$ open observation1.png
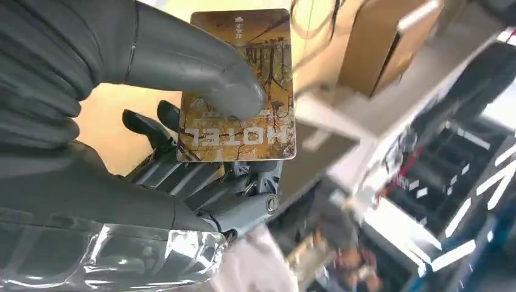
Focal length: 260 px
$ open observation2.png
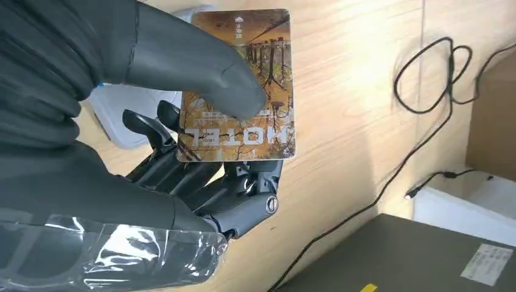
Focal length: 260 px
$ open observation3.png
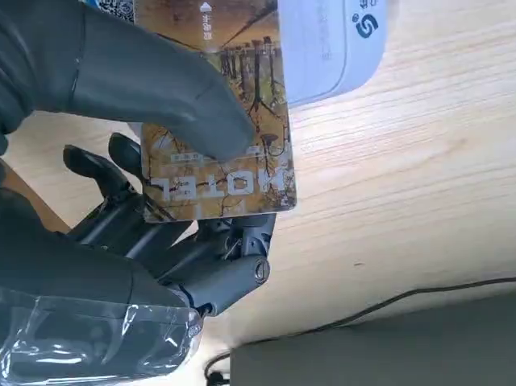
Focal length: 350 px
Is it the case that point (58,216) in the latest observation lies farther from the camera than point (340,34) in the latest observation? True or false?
true
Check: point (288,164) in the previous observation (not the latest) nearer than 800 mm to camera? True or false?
true
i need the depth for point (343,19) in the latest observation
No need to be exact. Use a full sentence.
The z-distance from the camera to point (343,19) in the latest observation is 157 mm.
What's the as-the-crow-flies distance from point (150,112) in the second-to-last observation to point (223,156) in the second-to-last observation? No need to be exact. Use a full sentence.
The vector from point (150,112) in the second-to-last observation to point (223,156) in the second-to-last observation has a length of 153 mm.
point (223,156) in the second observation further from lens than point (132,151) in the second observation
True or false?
false
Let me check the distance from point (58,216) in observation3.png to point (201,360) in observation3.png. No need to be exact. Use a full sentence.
The estimated distance from point (201,360) in observation3.png to point (58,216) in observation3.png is 318 mm.
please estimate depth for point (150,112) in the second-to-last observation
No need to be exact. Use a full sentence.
The camera is separated from point (150,112) in the second-to-last observation by 243 mm.
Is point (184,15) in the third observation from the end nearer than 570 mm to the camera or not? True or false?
true
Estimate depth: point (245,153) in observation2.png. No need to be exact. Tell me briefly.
The camera depth at point (245,153) in observation2.png is 120 mm.
